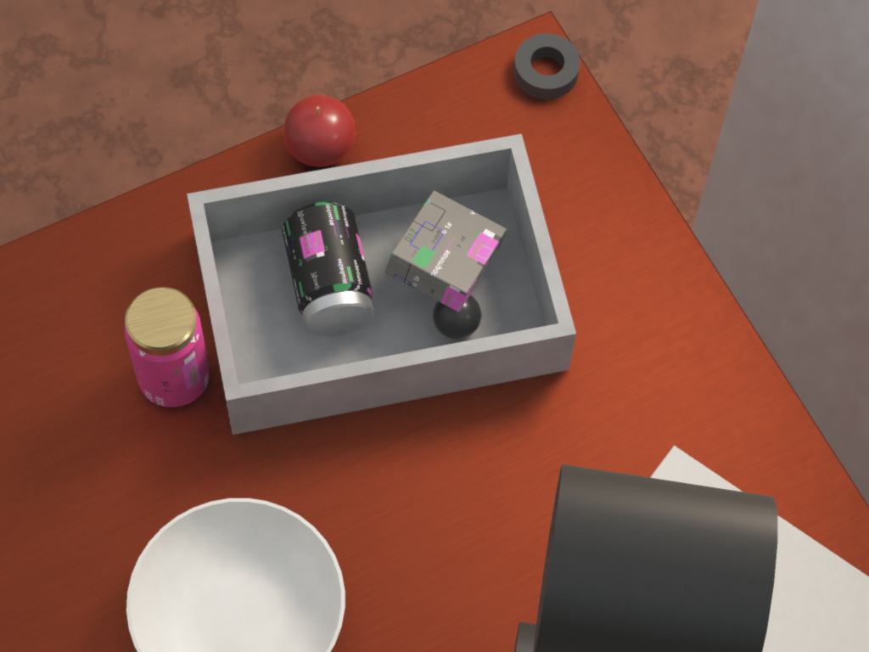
At what distance from the camera does the jar seen at <328, 269> appear?
A: 1.7 m B: 1.1 m
Answer: A
depth from camera for the box seen at <445, 250>
A: 1.7 m B: 1.0 m
Answer: A
How far into the scene is pixel <345, 91>, counting from the camera?
A: 5.7 m B: 2.8 m
Answer: B
How far would I have to move to get from the jar seen at <328, 269> to the box seen at <445, 250> in a straight line?
A: 0.2 m B: 0.1 m
Answer: B
Depth of pixel <514, 196> from the viewer?
A: 19.1 m B: 4.0 m C: 8.7 m D: 1.8 m
Answer: D
